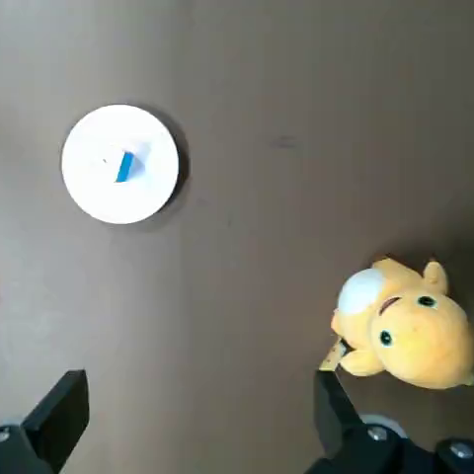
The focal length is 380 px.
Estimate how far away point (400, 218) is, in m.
0.609
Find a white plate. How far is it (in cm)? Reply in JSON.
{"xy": [113, 130], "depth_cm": 60.1}
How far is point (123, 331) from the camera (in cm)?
64.1
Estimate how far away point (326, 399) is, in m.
0.123
